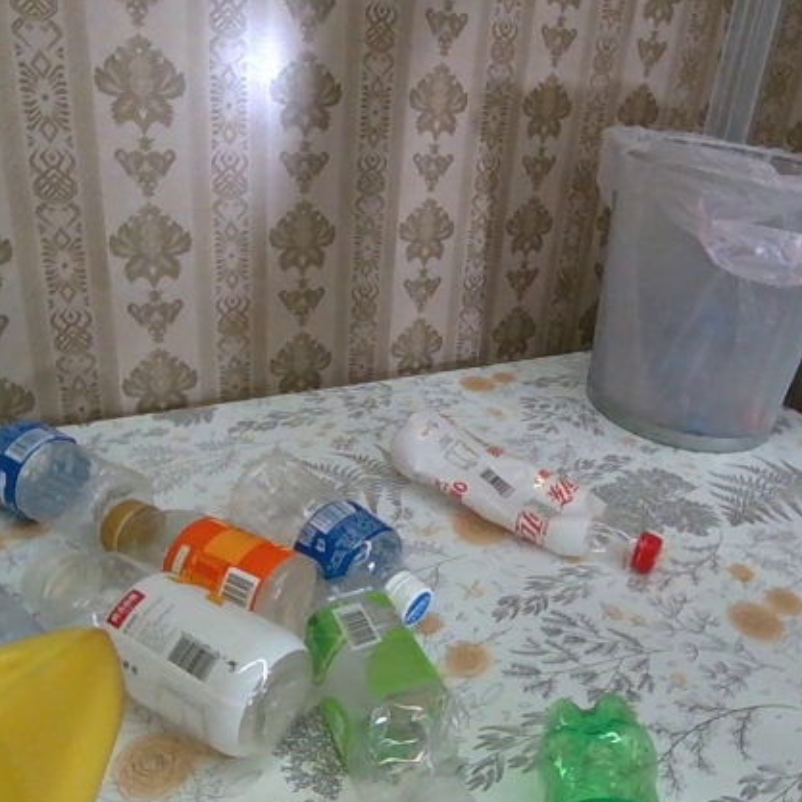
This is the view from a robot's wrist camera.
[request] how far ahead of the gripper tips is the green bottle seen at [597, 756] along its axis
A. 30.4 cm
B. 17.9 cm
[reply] B. 17.9 cm
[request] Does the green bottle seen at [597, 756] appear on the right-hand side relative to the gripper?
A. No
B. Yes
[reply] B. Yes
